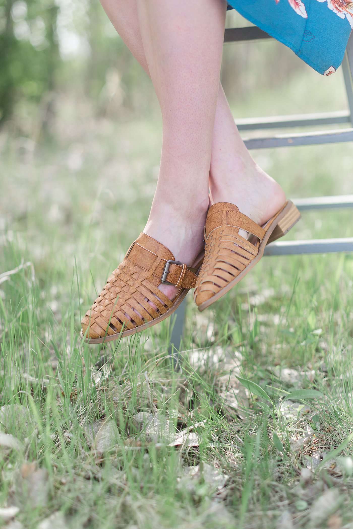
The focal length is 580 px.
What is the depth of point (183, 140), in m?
0.781
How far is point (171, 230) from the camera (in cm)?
80.7
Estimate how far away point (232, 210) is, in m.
0.813
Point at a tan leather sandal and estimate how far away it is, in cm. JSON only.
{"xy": [138, 292], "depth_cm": 77.8}
